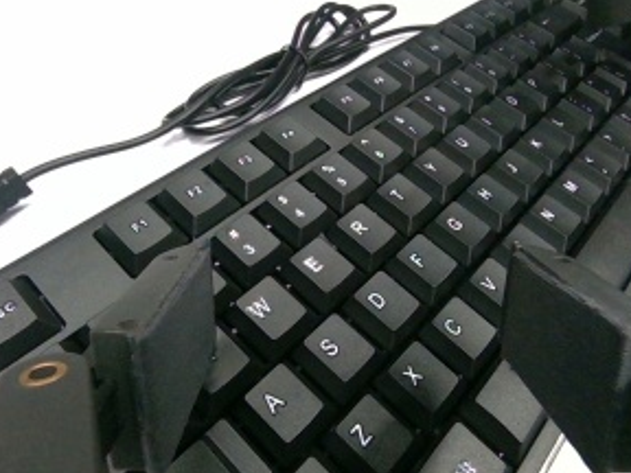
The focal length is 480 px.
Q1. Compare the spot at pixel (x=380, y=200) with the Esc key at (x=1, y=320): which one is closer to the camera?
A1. The Esc key at (x=1, y=320)

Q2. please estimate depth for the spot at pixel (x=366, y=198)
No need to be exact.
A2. 6in

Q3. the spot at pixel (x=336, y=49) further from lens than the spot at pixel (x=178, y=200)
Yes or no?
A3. Yes

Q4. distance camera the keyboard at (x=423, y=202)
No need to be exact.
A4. 6in

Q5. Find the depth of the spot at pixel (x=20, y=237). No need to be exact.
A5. 6in

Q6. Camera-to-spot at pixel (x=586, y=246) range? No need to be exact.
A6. 6in

